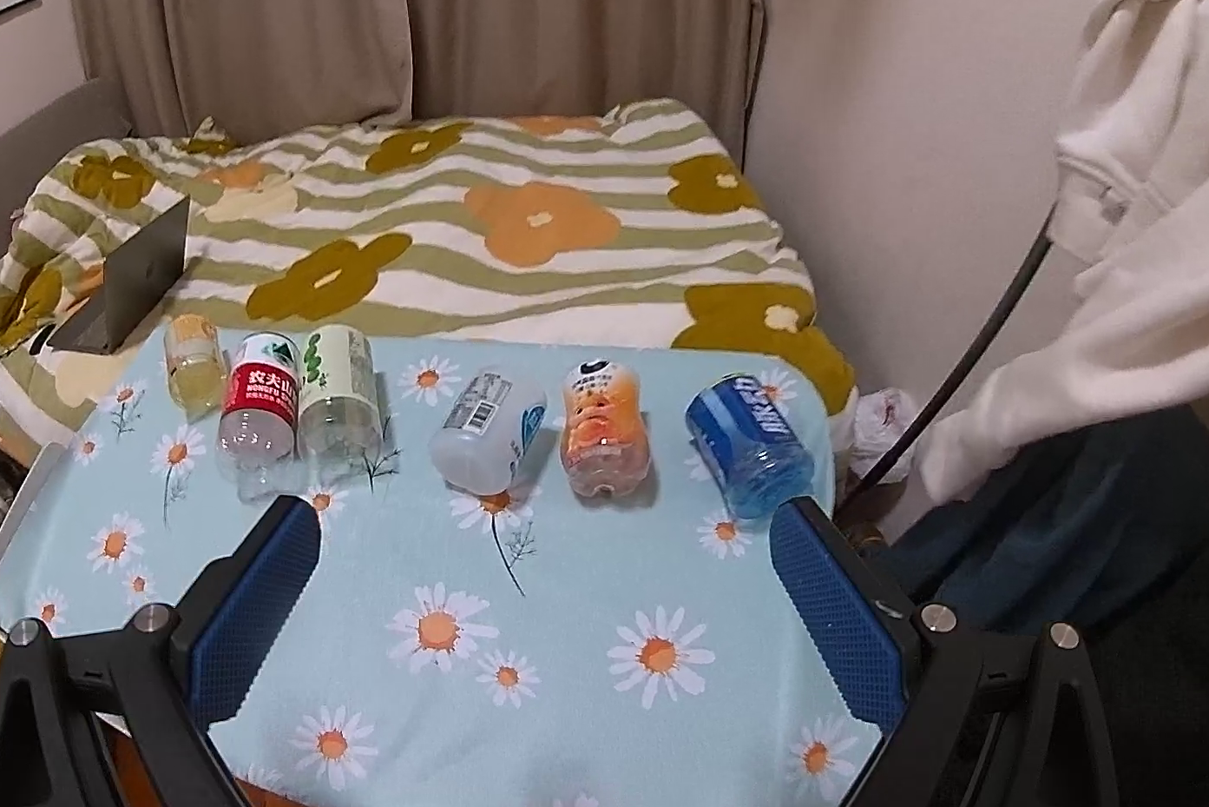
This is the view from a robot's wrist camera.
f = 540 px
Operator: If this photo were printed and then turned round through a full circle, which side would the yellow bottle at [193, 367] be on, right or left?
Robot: left
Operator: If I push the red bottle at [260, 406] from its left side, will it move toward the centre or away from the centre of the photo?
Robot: toward the centre
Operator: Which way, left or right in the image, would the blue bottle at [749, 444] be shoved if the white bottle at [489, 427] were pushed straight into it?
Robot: right
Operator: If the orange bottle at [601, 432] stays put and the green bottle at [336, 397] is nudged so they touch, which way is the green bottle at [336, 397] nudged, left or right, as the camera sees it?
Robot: right
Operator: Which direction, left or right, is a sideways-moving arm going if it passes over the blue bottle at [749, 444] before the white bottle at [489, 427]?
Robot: left
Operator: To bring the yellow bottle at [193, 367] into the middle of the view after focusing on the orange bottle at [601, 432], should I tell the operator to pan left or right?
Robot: left
